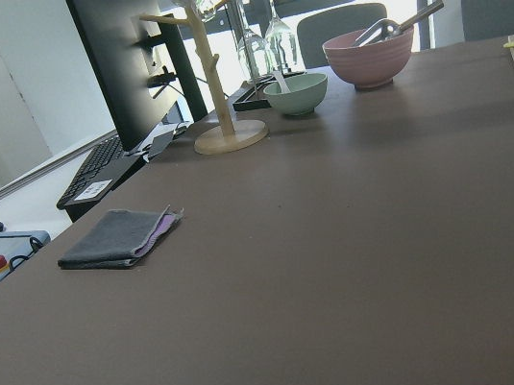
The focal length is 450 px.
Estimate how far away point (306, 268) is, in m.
0.462
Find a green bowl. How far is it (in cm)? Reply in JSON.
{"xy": [299, 105], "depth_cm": 88.7}
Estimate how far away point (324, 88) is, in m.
0.892
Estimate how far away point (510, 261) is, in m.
0.402
